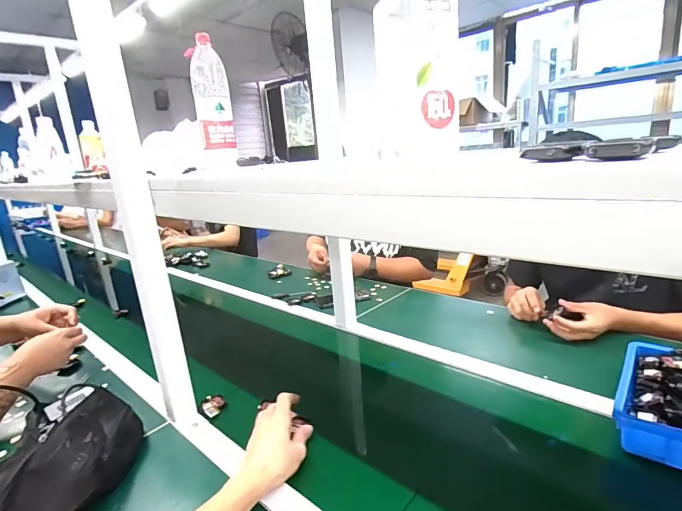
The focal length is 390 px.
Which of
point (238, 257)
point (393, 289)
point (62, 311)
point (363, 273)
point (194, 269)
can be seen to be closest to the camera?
point (62, 311)

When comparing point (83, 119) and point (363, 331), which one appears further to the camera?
point (83, 119)

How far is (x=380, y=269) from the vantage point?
136.6cm

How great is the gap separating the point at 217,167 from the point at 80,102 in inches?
74.15

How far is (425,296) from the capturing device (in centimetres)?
118.2

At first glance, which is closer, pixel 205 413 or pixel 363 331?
pixel 205 413

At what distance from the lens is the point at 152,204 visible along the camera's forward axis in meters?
0.605

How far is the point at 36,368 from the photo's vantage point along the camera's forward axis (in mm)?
767

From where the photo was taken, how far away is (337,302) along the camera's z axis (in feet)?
3.258

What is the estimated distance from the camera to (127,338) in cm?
129.7

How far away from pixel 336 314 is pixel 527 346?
45.7 cm

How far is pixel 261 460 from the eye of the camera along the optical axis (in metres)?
0.505

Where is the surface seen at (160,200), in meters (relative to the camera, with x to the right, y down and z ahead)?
(-0.283, -0.086, 0.615)

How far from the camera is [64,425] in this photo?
59.4 centimetres

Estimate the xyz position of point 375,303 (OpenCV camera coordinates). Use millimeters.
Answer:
(100, 140, 1143)

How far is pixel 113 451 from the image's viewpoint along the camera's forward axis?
579mm

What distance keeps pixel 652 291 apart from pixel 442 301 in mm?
492

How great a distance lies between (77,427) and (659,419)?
2.801 feet

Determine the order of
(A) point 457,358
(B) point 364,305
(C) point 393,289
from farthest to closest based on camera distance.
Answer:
(C) point 393,289
(B) point 364,305
(A) point 457,358

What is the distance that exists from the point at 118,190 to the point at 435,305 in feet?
2.797

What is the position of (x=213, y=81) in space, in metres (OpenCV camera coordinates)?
(-0.309, -0.422, 0.955)

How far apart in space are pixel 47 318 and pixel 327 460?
2.407 ft
